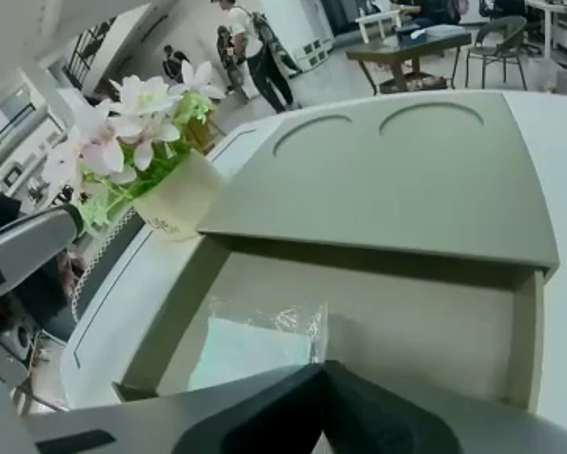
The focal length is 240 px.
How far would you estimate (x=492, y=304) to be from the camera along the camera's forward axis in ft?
0.31

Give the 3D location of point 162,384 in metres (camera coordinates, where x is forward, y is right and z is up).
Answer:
(0.166, -0.105, -0.126)

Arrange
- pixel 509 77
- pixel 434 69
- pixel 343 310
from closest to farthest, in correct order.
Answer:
1. pixel 343 310
2. pixel 509 77
3. pixel 434 69

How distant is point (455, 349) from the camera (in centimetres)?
9.3

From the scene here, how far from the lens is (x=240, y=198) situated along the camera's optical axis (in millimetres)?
199

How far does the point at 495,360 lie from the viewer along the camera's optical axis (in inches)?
3.06

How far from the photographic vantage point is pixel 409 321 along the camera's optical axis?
0.12 metres

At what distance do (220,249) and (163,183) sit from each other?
0.352ft

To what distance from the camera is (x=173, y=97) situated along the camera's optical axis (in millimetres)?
229

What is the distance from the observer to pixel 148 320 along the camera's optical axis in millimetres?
237

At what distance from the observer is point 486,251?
0.08 m

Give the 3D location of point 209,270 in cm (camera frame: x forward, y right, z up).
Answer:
(21.0, -6.7, -3.8)

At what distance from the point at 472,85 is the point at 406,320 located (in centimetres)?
259.2

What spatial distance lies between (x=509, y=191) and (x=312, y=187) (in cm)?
12.1

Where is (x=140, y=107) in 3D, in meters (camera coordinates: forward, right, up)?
(0.197, -0.133, 0.110)

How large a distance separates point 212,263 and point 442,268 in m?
0.18

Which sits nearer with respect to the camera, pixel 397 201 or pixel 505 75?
pixel 397 201

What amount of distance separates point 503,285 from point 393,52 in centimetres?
141.6

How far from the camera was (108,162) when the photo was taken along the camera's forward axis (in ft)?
0.61

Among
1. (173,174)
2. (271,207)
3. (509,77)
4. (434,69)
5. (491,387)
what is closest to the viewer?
(491,387)

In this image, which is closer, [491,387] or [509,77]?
[491,387]

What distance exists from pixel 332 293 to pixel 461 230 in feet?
0.29

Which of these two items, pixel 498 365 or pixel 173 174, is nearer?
pixel 498 365
